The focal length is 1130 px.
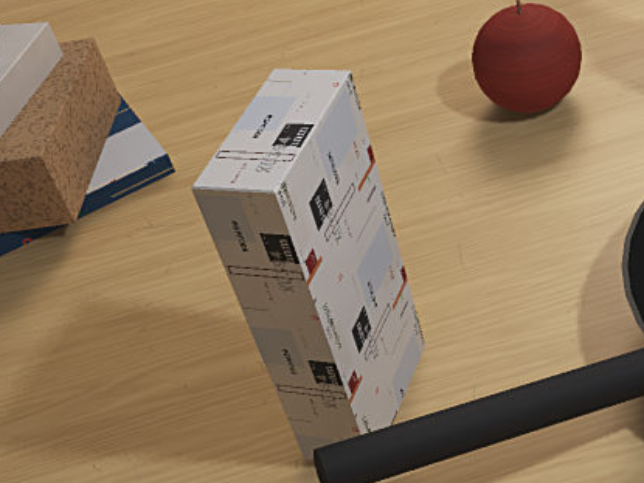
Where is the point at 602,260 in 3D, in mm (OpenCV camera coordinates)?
(160, 10, 636)

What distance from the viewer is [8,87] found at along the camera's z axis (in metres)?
0.769

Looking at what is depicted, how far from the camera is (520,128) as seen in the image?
0.751 meters

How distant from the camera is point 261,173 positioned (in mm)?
465

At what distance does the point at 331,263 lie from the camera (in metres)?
0.504

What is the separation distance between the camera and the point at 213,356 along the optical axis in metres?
0.657

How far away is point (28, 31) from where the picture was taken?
806mm

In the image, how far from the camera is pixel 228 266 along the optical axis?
0.496 m

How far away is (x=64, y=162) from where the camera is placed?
2.506 ft

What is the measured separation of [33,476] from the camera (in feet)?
2.039
